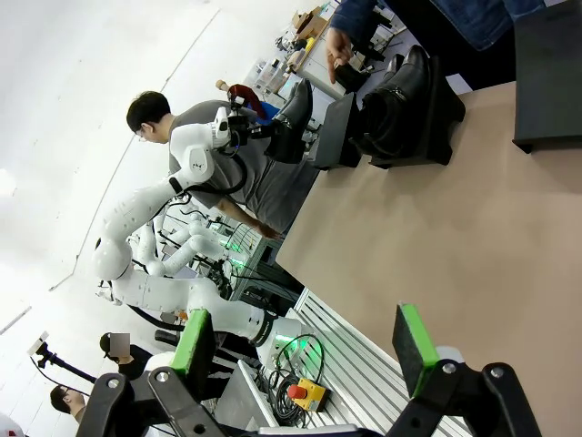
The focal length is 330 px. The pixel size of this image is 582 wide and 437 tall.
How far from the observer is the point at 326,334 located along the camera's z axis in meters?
0.970

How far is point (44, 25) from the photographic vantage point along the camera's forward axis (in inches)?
91.70

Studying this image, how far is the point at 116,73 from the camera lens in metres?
2.774

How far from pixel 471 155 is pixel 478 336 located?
0.351 meters

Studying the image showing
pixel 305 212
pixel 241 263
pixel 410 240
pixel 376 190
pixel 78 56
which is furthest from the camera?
pixel 78 56

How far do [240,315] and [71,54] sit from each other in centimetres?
334.9

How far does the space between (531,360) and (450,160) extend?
0.439 meters

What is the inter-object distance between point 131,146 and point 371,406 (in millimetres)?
3167

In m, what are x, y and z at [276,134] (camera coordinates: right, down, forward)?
(-0.044, -0.270, 0.955)

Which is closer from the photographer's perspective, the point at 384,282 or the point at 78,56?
the point at 384,282

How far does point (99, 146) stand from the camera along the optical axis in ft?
9.438

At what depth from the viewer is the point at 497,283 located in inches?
15.74

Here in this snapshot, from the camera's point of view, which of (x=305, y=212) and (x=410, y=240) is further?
(x=305, y=212)

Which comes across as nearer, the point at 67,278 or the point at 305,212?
the point at 305,212

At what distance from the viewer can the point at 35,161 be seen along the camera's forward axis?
2.656 meters

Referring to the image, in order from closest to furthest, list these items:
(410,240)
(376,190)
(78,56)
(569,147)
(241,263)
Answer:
(569,147) → (410,240) → (376,190) → (241,263) → (78,56)

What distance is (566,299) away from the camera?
29.0 cm

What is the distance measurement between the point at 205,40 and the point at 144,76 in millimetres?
740

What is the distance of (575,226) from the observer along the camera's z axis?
31.4 centimetres

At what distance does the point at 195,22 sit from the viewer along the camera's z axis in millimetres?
2909

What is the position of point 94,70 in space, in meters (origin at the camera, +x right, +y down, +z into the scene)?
(-2.020, -1.577, 2.680)

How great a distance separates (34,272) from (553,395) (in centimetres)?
391.6

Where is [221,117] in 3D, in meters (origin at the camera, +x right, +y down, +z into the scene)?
(-0.201, -0.307, 0.897)
